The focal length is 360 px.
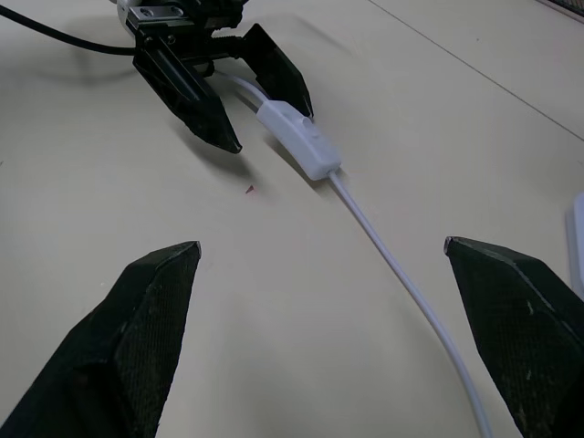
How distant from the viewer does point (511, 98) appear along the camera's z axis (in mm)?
326

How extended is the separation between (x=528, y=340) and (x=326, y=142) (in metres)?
0.176

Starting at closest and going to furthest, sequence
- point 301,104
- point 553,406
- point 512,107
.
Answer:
point 553,406, point 301,104, point 512,107

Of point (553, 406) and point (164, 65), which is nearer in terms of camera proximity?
point (553, 406)

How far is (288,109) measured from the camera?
0.226 meters

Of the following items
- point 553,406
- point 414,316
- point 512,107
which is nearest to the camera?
point 553,406

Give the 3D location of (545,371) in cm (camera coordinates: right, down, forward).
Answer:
(4.5, 2.7, 6.3)

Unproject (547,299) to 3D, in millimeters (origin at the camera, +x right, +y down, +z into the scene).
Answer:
(46, 14, 63)

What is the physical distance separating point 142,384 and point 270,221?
0.146 metres

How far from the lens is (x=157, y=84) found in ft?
0.689

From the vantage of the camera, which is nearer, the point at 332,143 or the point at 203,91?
the point at 203,91

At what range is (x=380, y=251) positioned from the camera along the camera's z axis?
0.659 ft

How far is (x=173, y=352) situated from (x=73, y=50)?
0.275 meters

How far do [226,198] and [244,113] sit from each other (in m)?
0.074

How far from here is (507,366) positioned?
0.240ft

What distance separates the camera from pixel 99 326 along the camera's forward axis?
0.061 meters

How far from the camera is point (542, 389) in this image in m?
0.064

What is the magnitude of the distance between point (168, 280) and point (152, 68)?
0.169m

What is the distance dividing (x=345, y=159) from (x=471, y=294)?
0.168 metres

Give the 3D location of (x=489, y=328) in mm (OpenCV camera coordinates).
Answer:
(45, 25, 80)

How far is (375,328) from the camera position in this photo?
17.0 cm

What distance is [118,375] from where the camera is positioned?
2.28 inches

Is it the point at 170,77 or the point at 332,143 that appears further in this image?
the point at 332,143
